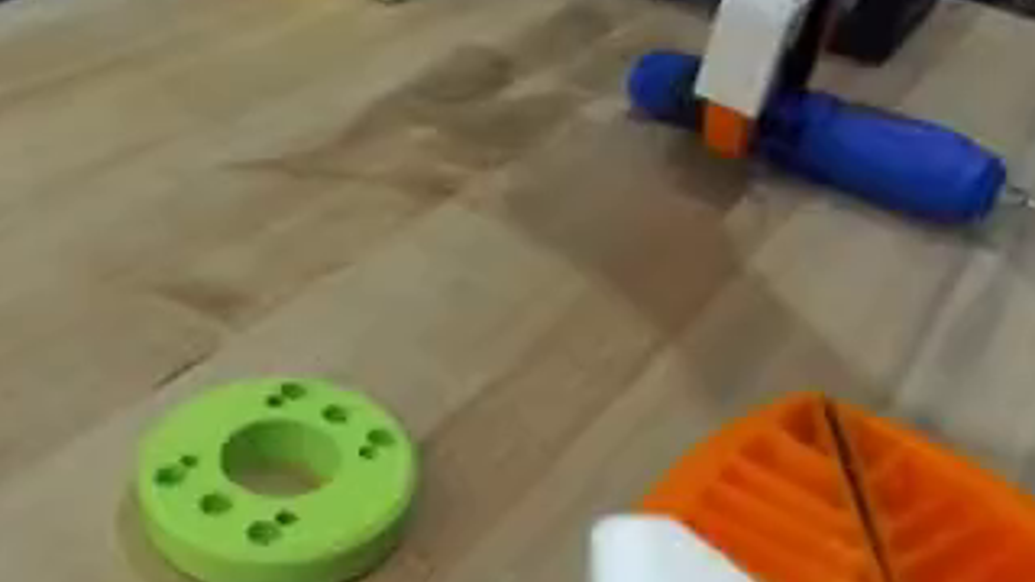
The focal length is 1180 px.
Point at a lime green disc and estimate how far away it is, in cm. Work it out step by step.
Location: (276, 460)
Opposite edges: (137, 486), (415, 486)
Span in pixels = 415 − 137 = 278 px
Real span ≈ 8.6 cm
Distance = focal length × real span / span in pixels = 1180 × 8.6 / 278 = 36.5 cm
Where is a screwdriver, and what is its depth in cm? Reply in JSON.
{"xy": [868, 153], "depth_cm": 60.6}
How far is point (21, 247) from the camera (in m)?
0.492
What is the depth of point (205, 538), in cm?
35.0
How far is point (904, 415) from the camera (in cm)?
48.1
